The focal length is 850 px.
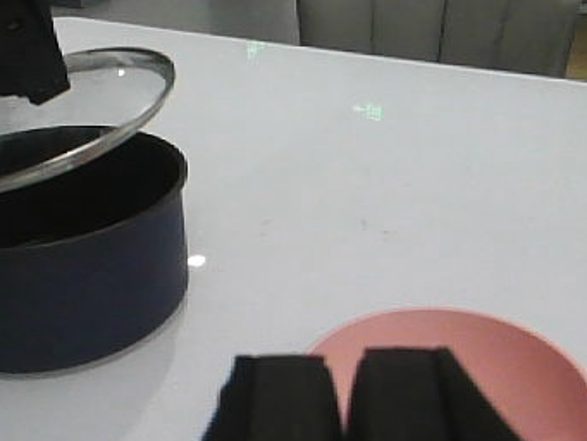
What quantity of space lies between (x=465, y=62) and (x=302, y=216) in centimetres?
86.4

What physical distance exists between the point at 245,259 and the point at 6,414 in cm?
19.1

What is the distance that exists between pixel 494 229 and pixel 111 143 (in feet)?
0.97

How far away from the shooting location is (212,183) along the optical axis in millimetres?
702

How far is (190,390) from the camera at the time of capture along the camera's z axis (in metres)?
0.47

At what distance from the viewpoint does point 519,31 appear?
4.275 ft

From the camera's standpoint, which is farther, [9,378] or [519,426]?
[9,378]

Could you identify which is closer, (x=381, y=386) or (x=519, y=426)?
(x=381, y=386)

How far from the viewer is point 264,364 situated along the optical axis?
0.11 m

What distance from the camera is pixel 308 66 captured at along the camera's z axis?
3.196 ft

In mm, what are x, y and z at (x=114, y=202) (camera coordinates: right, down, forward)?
(-127, -13, 605)

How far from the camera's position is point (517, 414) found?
1.308ft

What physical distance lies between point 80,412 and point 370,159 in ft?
1.20

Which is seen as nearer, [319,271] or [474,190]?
[319,271]

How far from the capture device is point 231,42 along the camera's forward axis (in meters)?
1.07

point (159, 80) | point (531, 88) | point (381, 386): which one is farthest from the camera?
point (531, 88)

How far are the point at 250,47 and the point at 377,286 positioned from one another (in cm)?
57.1

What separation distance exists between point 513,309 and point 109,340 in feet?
0.80

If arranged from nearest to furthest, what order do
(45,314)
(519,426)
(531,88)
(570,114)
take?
(519,426), (45,314), (570,114), (531,88)

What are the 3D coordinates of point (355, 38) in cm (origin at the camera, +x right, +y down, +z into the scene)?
(10.7, -31.5, 145.2)

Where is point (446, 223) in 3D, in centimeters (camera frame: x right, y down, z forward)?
(11.4, 0.2, 62.6)

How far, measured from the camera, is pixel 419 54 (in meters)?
1.46

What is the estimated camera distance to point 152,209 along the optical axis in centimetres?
46.8
